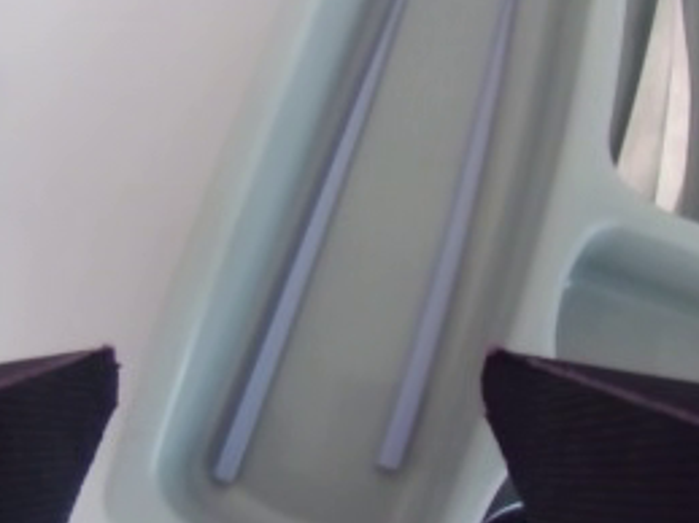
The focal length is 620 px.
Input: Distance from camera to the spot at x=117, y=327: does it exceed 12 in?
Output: no
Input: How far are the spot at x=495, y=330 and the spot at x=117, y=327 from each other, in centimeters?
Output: My estimate is 11.7 cm.
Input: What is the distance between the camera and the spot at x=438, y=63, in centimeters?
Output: Looks like 20.6 cm.
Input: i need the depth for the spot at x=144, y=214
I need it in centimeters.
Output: It's roughly 19.8 cm from the lens.
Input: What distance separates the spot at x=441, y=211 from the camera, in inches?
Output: Estimated at 7.6 in.
